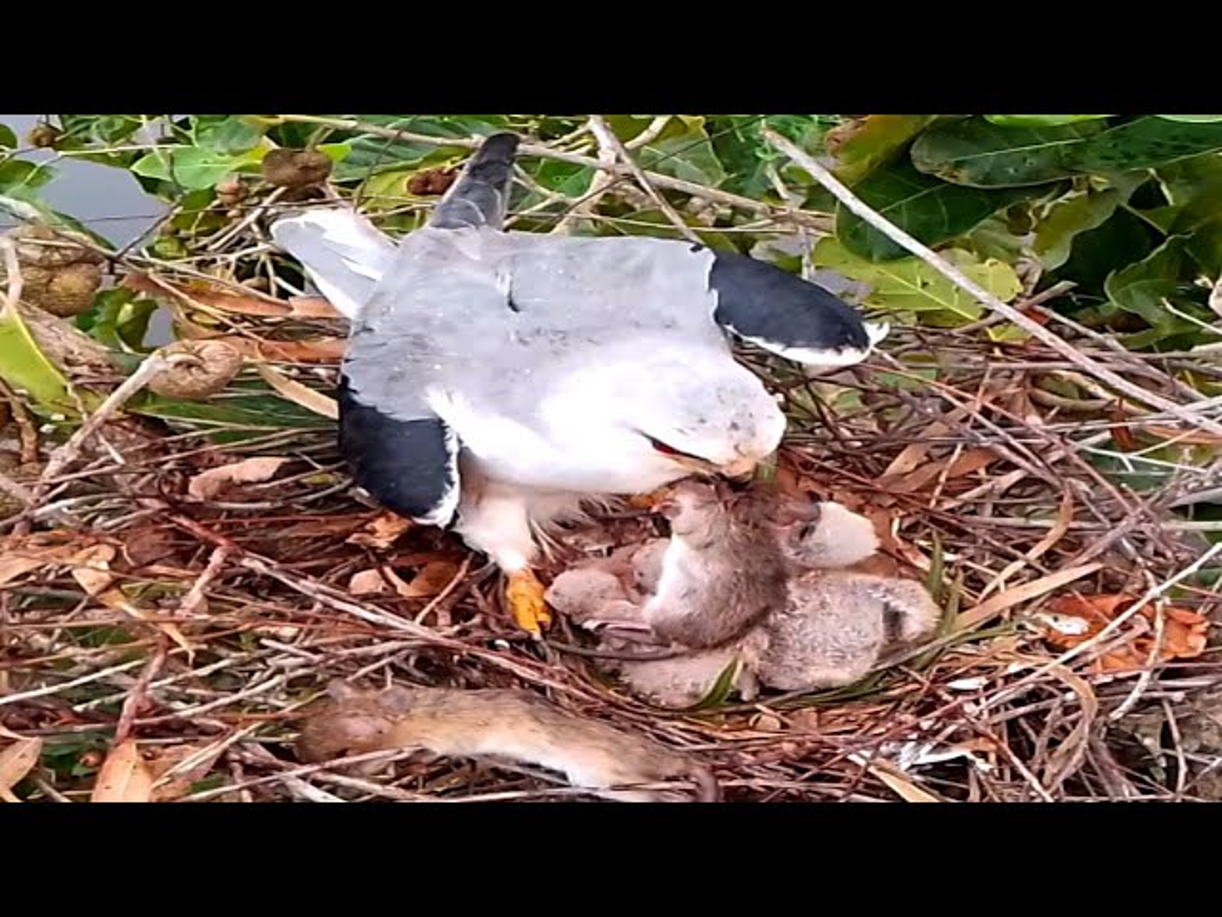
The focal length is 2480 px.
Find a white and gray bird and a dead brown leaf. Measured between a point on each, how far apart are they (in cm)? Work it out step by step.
White and gray bird: pixel (547, 363), depth ≈ 82.0 cm
Dead brown leaf: pixel (231, 298), depth ≈ 86.6 cm
Difference across the image ≈ 11.4 cm
Depth difference = 86.6 − 82.0 = 4.6 cm
Distance = √(difference across the image² + depth difference²) = √(11.4² + 4.6²) = 12.3 cm
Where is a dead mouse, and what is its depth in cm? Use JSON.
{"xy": [499, 736], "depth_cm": 79.0}
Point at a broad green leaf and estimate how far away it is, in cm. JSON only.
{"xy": [919, 209], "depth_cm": 86.6}
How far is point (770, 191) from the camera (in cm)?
90.1
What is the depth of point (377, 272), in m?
0.85
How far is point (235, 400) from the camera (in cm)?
84.6
